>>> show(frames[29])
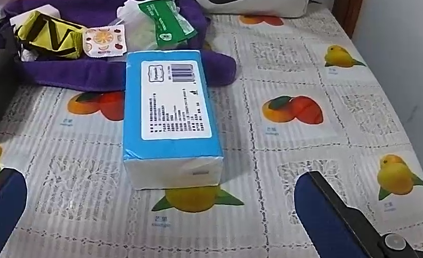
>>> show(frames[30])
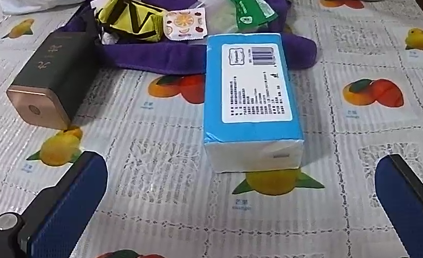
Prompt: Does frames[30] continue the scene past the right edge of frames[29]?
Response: no

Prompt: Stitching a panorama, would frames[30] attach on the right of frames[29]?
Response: no

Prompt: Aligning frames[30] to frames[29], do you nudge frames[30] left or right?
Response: left

